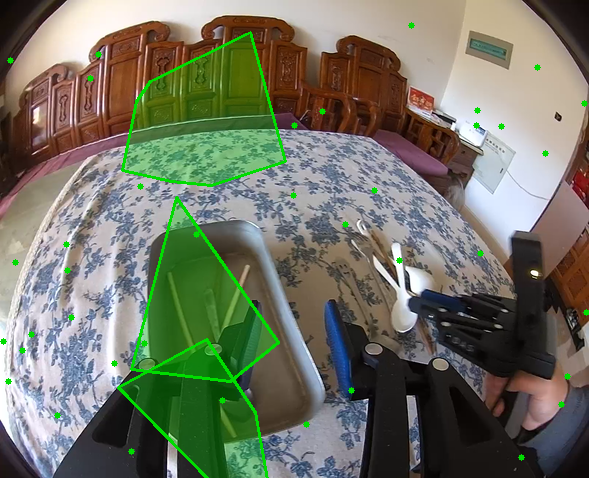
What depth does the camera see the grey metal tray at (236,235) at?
257 mm
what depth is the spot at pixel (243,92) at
1007 mm
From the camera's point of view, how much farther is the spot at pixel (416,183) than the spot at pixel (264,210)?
194 mm
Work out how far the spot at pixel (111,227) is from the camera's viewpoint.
276 mm
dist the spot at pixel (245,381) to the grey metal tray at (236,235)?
202 mm
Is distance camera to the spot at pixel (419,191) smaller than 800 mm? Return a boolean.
true
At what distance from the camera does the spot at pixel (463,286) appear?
305 mm
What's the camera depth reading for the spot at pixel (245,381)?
73 mm
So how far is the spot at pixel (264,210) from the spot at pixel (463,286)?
362 mm
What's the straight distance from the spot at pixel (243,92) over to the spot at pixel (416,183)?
1033 mm
